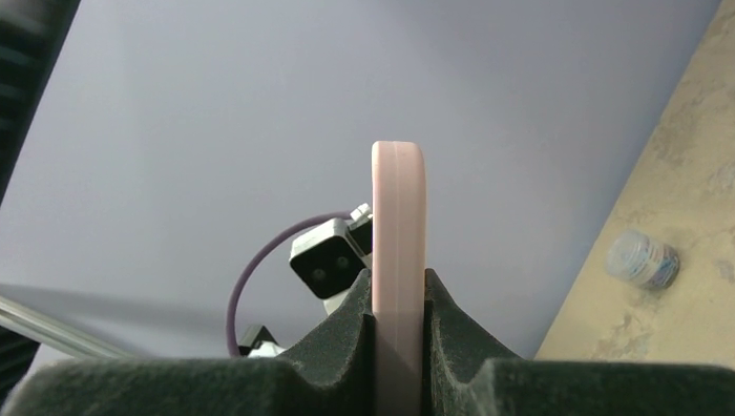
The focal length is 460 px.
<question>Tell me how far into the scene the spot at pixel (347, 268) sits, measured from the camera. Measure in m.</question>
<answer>0.294</answer>
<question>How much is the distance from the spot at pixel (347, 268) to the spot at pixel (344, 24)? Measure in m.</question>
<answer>0.545</answer>
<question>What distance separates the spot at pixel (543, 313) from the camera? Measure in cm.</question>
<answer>72.9</answer>
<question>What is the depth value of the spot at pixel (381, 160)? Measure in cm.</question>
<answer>10.8</answer>
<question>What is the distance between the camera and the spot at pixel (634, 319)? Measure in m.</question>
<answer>0.498</answer>
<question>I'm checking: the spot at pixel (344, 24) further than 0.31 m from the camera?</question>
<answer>Yes.</answer>
